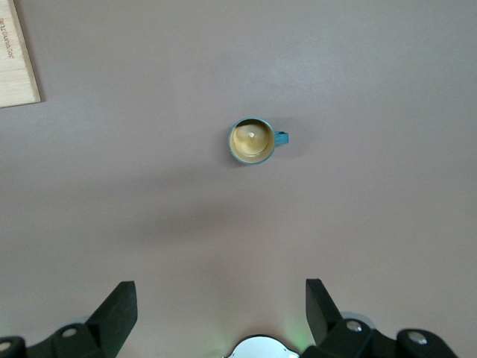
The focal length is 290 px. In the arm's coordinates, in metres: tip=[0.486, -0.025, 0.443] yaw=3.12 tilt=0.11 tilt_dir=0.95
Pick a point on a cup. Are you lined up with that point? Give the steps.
Cup: pixel (254, 139)
Spot straight below the gripper: (246, 165)
Error right in the image ~ 0.018 m
Error up in the image ~ 0.052 m
Image right, in the arm's axes = (cos(yaw), sin(yaw)) = (cos(3.12), sin(3.12)) = (-1.000, 0.022)
Image up, in the arm's axes = (-sin(yaw), cos(yaw)) = (-0.022, -1.000)
Move = error right * image right + error up * image up = 0.018 * (-1.000, 0.022) + 0.052 * (-0.022, -1.000) = (-0.019, -0.052) m
Target = tip + move = (0.486, -0.025) + (-0.019, -0.052) = (0.467, -0.077) m
Distance to move = sqrt((-0.019)**2 + (-0.052)**2) = 0.055 m
Lined up (within 0.02 m)? 0.055 >= 0.02, so no
